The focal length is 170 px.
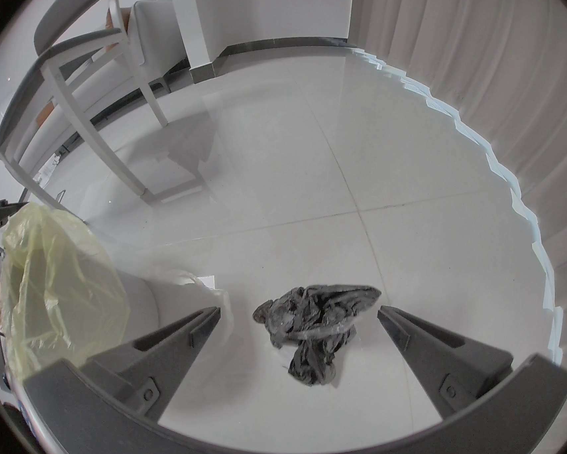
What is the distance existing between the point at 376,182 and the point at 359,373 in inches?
14.47

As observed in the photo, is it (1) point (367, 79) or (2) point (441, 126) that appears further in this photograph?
(1) point (367, 79)

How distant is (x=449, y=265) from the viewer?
24.6 centimetres

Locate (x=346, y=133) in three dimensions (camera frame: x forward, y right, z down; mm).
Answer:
(430, 176, -264)

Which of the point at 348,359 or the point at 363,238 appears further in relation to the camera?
the point at 363,238

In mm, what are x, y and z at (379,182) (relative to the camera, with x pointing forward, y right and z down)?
(345, 214, -101)

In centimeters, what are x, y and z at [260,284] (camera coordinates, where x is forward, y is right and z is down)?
(27.6, -3.8, 9.3)

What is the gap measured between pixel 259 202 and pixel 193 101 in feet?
2.37

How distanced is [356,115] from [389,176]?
278mm

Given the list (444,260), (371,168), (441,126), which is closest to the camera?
(444,260)

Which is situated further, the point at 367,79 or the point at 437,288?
the point at 367,79

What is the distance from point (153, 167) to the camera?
0.45 metres

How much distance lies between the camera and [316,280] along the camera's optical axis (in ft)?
0.89

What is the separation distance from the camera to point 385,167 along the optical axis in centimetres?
36.4

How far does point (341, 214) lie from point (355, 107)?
46.4 centimetres

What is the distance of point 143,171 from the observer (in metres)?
0.45

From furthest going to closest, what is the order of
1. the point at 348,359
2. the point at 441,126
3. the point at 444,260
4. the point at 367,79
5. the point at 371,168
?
1. the point at 367,79
2. the point at 441,126
3. the point at 371,168
4. the point at 444,260
5. the point at 348,359

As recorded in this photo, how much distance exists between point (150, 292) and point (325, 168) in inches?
17.75

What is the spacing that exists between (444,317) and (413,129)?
0.57 meters

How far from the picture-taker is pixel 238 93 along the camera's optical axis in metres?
0.62

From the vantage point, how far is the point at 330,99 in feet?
1.76

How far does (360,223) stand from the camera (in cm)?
30.6

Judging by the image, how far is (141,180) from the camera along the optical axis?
1.413ft
